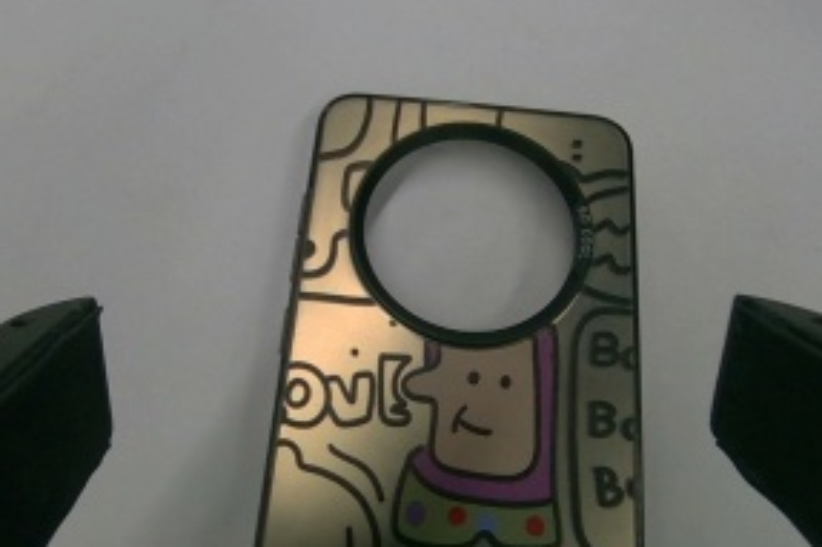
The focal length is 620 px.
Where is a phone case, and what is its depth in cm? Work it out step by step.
Position in the image: (451, 514)
Edge pixels: (284, 359), (634, 359)
Apparent size = 634 - 284 = 350 px
Real size ≈ 7.8 cm
Distance from the camera = focal length × real size / apparent size = 620 × 7.8 / 350 = 13.8 cm
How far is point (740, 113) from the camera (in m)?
0.164
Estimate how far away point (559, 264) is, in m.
0.153
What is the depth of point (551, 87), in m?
0.168
